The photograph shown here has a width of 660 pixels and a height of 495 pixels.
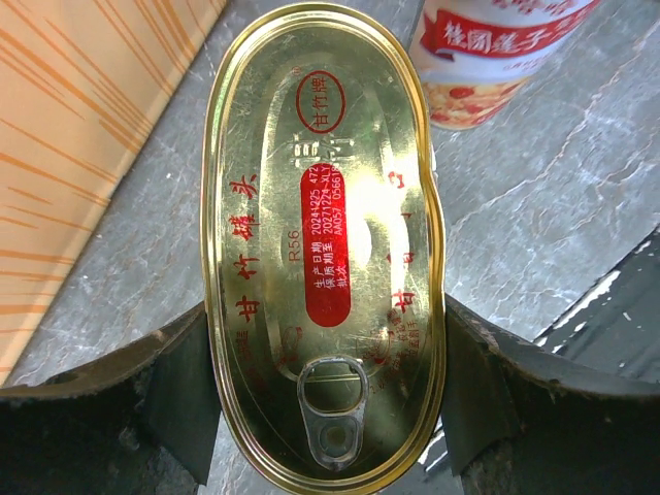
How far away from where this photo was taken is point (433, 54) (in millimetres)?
169

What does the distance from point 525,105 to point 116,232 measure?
24.1cm

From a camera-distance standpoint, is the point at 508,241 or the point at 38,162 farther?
the point at 508,241

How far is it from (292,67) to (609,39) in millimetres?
223

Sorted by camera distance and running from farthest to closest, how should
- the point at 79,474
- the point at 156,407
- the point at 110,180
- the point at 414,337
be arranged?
the point at 110,180
the point at 414,337
the point at 156,407
the point at 79,474

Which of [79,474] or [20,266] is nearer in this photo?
[79,474]

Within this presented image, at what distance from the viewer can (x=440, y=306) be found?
0.387 ft

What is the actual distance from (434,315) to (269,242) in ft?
0.169

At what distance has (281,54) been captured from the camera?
0.121 meters

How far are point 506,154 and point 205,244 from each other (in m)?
0.184

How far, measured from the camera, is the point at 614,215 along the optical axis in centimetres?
22.4

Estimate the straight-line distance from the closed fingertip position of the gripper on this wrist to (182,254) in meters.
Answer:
0.106

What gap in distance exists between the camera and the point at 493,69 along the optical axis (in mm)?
165

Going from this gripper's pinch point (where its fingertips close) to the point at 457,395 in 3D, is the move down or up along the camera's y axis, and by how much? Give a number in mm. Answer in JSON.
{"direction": "down", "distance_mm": 23}

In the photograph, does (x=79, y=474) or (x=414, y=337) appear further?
(x=414, y=337)

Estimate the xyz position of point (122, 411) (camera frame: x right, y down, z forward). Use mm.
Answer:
(-37, 29, 69)

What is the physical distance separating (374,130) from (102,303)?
0.175 m

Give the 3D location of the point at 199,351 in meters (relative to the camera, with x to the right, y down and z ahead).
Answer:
(-0.037, 0.028, 0.108)

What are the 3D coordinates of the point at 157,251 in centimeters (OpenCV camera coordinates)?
(-9.6, 0.2, 21.6)

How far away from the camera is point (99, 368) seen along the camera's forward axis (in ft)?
0.264

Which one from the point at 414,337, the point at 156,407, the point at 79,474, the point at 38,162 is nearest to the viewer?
the point at 79,474

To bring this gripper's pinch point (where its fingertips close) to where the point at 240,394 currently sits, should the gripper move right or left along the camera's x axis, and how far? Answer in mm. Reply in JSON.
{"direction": "left", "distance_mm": 23}

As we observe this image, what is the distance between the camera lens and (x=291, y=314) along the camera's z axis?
112 mm

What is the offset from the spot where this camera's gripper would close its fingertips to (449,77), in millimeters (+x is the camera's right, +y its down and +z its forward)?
(53, -95, 30)

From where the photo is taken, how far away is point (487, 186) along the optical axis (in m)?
0.225

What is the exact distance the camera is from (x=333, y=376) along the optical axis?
4.28 inches

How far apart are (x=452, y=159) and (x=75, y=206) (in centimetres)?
19.5
